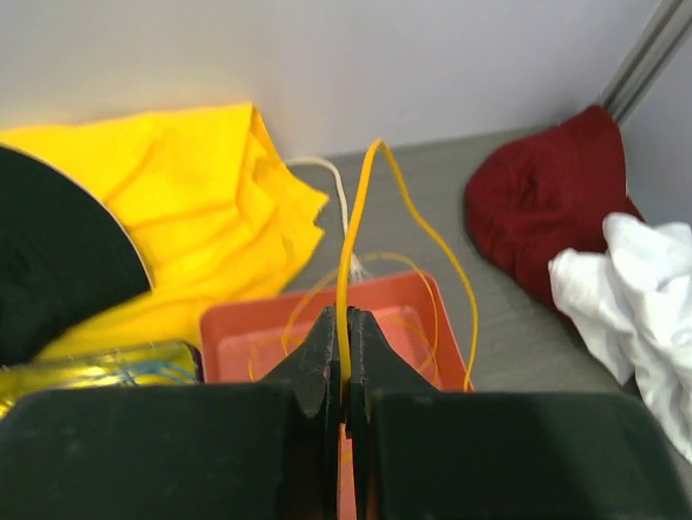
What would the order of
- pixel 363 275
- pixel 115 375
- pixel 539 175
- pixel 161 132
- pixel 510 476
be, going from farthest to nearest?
pixel 539 175
pixel 363 275
pixel 161 132
pixel 115 375
pixel 510 476

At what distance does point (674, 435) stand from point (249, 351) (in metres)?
0.348

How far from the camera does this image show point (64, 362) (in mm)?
314

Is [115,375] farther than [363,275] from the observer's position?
No

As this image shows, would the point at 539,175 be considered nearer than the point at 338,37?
No

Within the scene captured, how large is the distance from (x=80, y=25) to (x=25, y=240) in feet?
0.528

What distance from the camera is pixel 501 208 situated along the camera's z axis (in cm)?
45.0

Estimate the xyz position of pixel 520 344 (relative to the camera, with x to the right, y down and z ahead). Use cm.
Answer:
(15.5, 7.5, 40.4)

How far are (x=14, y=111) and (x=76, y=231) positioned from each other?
0.110 m

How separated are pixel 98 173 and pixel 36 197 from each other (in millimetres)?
48

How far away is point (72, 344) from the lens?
35.6cm

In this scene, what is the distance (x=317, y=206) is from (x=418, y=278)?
5.51 inches

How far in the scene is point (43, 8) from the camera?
0.314 m

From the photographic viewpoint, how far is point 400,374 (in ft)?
0.297

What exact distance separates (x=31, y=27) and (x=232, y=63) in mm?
136

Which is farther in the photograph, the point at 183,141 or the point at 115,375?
the point at 183,141

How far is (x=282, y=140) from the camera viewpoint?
18.38 inches

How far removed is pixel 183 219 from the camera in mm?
380

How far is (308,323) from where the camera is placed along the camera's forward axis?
0.396 meters

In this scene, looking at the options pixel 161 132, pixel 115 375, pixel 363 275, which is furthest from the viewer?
pixel 363 275

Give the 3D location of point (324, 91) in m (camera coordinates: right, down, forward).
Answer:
(-0.020, -0.156, 0.431)

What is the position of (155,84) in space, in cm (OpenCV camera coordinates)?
(-15.5, -14.3, 38.0)

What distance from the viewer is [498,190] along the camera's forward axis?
46.5 centimetres
